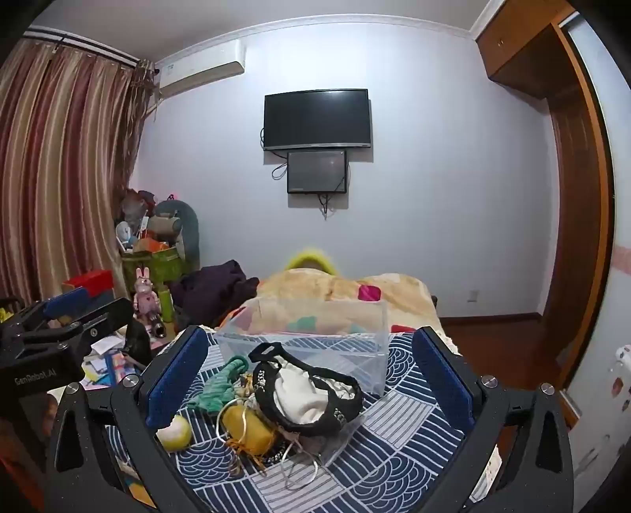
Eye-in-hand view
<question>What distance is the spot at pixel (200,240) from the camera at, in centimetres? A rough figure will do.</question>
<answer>182 centimetres</answer>
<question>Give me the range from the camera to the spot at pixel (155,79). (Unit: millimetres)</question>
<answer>1497 millimetres</answer>
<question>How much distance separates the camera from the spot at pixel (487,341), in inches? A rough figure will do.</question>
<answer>53 inches</answer>
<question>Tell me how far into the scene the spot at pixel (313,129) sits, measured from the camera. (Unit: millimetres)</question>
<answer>1430 millimetres</answer>
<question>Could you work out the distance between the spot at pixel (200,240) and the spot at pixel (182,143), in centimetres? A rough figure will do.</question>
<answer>85 centimetres</answer>
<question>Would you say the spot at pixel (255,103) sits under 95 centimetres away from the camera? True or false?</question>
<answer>false</answer>
